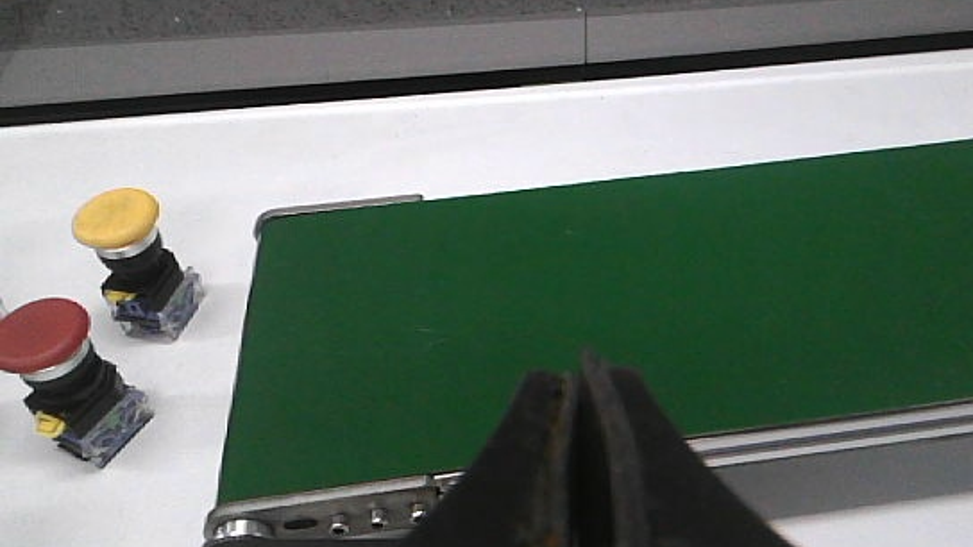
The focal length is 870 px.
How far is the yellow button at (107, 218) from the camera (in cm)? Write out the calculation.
Real size ~ 3.7 cm
Edges: (74, 218), (156, 218)
Apparent size = 156 - 74 = 82 px
Distance from the camera = focal length * real size / apparent size = 870 * 3.7 / 82 = 39.3 cm
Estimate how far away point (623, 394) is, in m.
0.107
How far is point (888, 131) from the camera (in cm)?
56.8
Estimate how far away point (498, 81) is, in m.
0.616
